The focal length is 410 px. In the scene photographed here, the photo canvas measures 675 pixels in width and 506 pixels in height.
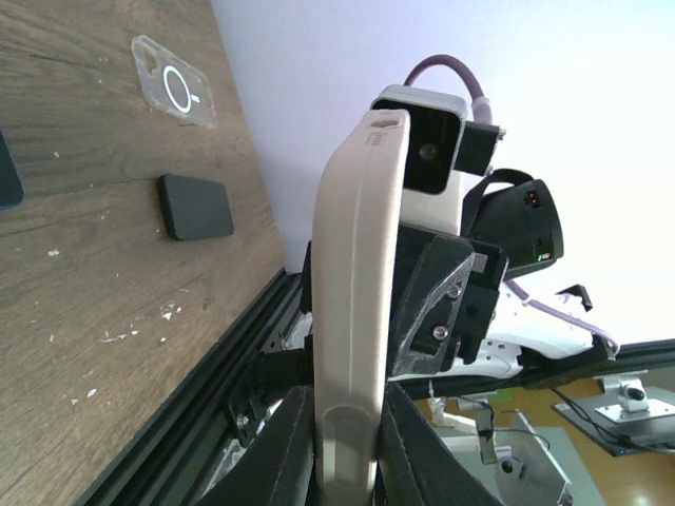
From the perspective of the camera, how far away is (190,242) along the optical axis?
1.545ft

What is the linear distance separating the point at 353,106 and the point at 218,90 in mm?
236

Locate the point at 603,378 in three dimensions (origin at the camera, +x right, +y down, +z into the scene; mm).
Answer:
(516, 241, 805)

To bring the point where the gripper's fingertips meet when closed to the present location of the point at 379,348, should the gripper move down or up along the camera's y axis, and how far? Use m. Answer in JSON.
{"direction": "up", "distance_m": 0.020}

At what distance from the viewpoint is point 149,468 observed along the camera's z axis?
0.34m

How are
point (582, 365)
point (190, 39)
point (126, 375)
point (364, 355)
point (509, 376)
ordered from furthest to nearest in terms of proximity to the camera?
point (190, 39) > point (509, 376) > point (582, 365) > point (126, 375) > point (364, 355)

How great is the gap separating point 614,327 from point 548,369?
0.42 m

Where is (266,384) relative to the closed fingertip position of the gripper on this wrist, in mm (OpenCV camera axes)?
(-97, 128, 431)

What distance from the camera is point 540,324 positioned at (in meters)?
0.41

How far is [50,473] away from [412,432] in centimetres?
29.3

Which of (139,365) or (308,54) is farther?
(308,54)

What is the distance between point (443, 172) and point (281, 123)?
0.62m

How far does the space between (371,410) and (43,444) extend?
11.15 inches

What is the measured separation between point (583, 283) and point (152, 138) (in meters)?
0.76

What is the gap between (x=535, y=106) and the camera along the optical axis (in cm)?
69.3

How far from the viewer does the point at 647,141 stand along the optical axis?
0.68m

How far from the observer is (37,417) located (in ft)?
0.84

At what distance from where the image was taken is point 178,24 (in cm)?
54.7

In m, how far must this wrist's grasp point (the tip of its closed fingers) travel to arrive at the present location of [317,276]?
0.04

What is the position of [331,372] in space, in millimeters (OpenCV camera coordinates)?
(-2, 20, 70)

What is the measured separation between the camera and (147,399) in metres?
0.35

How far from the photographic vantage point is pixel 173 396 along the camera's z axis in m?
0.39

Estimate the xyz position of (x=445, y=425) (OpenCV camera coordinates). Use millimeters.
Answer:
(341, 555, 1352)

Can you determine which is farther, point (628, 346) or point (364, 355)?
point (628, 346)

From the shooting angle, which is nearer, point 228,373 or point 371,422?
point 371,422

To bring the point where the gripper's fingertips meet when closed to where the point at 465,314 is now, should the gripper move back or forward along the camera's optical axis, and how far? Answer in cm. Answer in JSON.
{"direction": "forward", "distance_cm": 12.6}

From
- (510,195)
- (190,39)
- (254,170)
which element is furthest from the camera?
(254,170)
